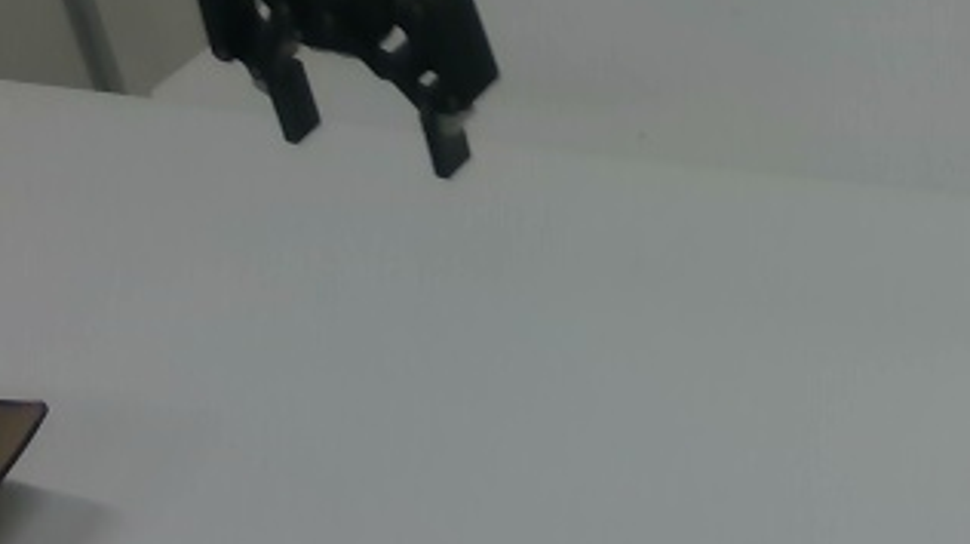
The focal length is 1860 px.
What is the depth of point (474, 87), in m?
0.821
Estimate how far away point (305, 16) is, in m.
0.840
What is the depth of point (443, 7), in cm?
79.8
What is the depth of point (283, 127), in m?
0.901
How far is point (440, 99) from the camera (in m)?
0.831
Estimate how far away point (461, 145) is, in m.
0.851
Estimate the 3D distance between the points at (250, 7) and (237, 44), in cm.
1.9
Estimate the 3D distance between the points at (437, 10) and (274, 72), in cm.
12.5
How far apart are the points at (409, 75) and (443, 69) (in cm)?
2.2
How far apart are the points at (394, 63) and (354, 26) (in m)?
0.024
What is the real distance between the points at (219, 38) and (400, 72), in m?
0.111
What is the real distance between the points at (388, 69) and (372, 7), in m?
0.028
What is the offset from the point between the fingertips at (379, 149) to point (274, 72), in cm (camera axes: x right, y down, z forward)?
-4.9, -3.6, -0.6
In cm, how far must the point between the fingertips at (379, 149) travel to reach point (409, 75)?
7.5
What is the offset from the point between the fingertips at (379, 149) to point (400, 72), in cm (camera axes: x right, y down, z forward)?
1.7, -3.0, -6.8
